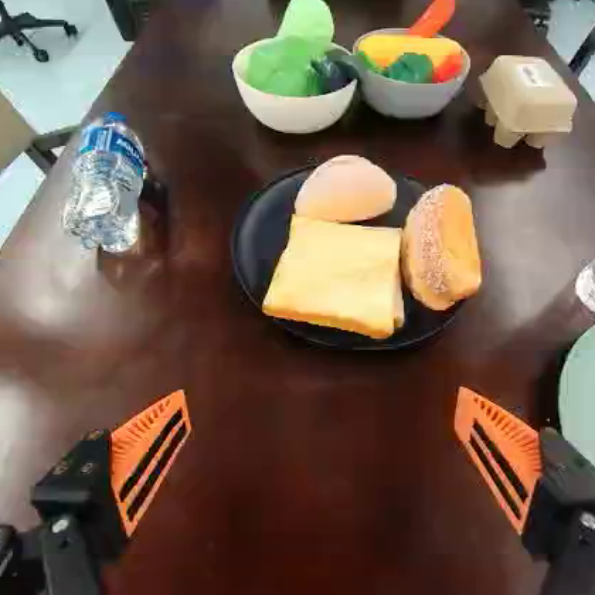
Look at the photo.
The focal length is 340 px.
- grip width for the sugared roll: 7.1 centimetres
- further back: the small carton or the bread slice: The small carton
- farther target (the round bun, the sugared roll): The round bun
- the black plate z distance from camera: 35.7 centimetres
